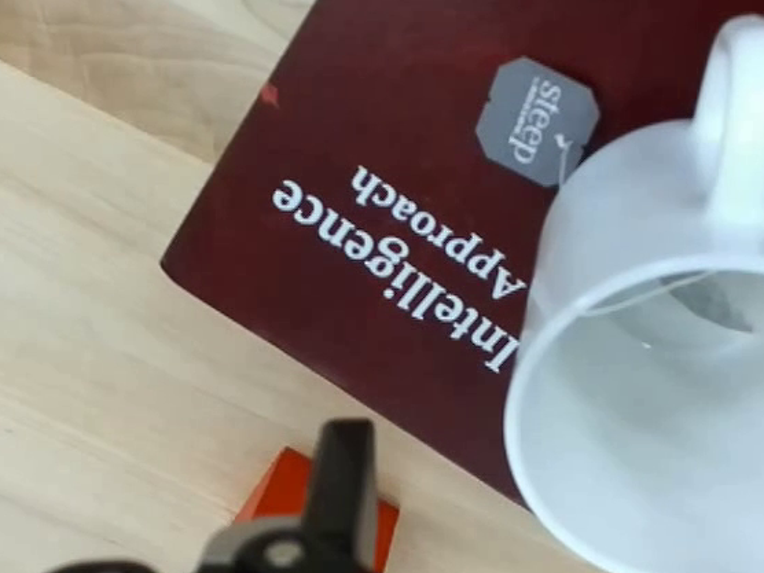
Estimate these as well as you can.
[INFO] width of the grey tag (millimetres): 27
[INFO] the grey tag at x=536, y=120 ↔ the cup at x=717, y=436 distance (millimetres): 91
